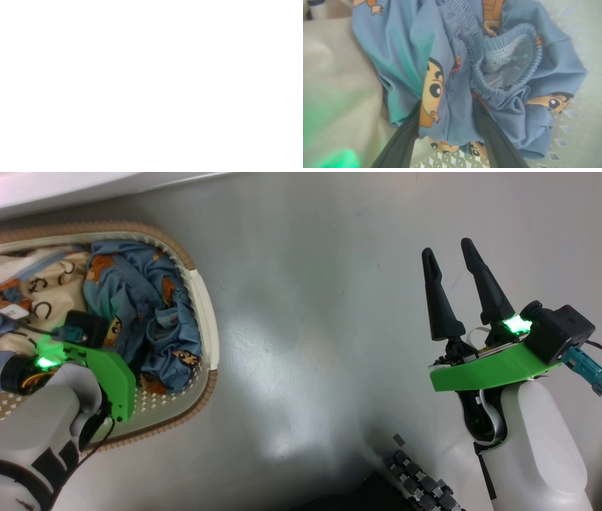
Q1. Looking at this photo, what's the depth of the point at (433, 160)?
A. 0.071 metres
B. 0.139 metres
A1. B.

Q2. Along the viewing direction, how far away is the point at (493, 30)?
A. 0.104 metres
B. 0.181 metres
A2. A.

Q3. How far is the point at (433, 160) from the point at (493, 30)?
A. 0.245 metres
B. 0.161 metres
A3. B.

